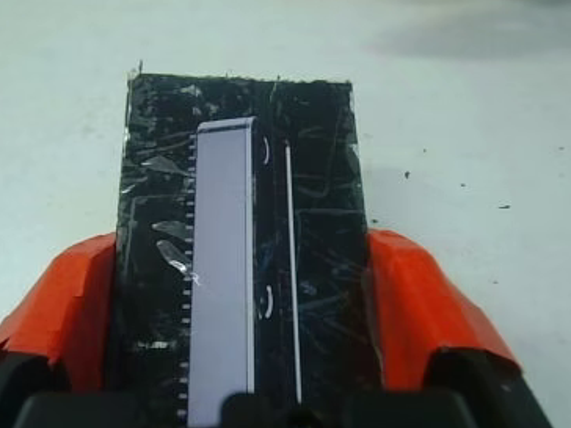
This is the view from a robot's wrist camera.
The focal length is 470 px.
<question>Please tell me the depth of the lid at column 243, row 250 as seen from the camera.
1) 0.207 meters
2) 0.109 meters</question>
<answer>2</answer>
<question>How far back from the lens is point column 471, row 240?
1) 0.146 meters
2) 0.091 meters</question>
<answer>1</answer>
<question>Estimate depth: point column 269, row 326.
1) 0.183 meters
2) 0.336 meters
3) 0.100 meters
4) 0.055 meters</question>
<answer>3</answer>
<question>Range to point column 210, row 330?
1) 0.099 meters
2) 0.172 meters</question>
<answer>1</answer>
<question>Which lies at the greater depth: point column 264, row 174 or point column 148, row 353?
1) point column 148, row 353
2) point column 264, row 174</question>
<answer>2</answer>
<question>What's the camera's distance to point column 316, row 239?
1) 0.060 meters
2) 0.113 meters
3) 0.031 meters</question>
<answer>2</answer>
